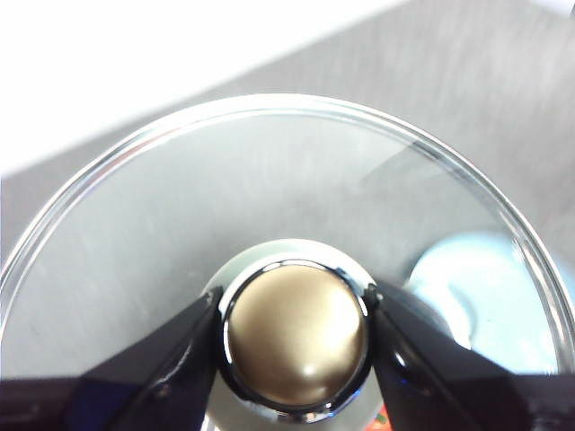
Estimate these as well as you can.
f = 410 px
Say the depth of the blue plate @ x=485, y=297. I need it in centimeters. Depth: 45.7 cm.
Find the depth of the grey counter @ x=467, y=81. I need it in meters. That's 0.717 m.
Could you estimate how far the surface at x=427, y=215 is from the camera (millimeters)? Estimated at 538 mm.
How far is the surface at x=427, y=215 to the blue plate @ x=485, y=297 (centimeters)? About 12.8 cm apart.
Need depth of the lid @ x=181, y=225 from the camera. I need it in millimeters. Around 556 mm.
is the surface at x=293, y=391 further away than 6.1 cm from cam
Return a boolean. True
